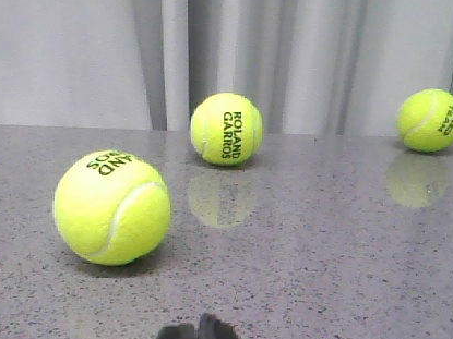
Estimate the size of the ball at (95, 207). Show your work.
Physical size ~ 6.7 cm
Edge pixels: (54, 207), (170, 207)
Size in pixels = 170 - 54 = 116 px
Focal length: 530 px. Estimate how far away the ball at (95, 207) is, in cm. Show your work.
Depth = focal length * physical size / size in pixels = 530 * 6.7 / 116 = 30.6 cm
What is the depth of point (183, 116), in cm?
63.8
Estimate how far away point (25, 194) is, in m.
0.44
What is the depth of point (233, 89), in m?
0.61
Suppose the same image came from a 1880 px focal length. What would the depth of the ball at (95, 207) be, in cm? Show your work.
Depth = focal length * physical size / size in pixels = 1880 * 6.7 / 116 = 108.6 cm
